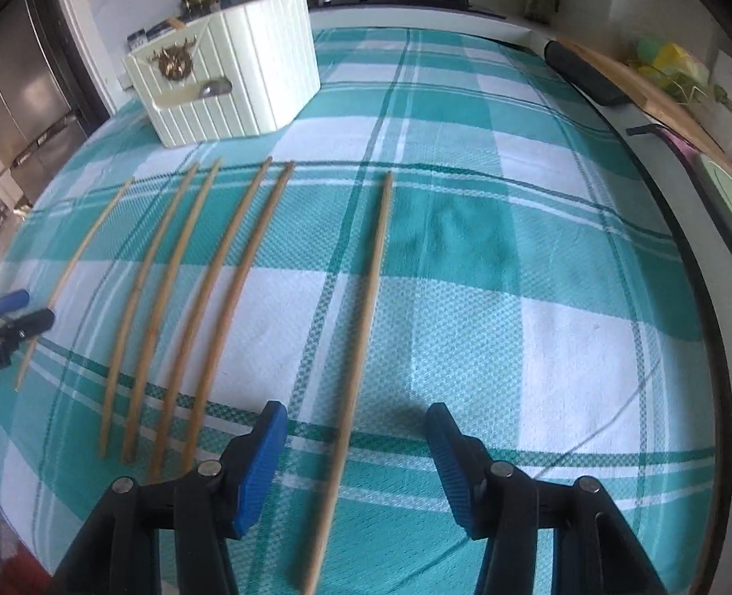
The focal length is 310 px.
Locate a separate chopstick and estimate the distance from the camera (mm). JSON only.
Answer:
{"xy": [361, 345], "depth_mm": 139}

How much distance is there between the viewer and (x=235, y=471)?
6.9cm

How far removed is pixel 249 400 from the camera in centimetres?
12.7

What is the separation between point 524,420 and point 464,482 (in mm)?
63

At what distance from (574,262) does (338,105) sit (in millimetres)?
246

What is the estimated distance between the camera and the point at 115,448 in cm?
11.1

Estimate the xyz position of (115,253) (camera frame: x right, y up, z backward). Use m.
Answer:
(-0.194, 0.040, -0.185)

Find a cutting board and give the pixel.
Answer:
(666, 106)

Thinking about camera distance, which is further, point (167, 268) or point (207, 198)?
point (207, 198)

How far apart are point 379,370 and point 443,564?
0.294 feet

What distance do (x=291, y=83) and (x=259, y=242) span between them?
170 millimetres

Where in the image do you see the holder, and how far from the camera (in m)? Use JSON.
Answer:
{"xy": [229, 90], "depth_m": 0.199}

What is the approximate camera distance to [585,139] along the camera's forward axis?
0.778ft

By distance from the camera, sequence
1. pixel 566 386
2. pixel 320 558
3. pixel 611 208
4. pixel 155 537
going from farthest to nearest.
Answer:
pixel 611 208, pixel 566 386, pixel 320 558, pixel 155 537

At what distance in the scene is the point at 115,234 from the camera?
0.649 ft

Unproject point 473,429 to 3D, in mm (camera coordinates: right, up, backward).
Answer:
(45, -54, -116)

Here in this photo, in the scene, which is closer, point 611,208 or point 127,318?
point 127,318

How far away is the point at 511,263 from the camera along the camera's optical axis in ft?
0.52

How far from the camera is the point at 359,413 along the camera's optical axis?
12.4 centimetres

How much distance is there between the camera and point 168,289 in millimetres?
159
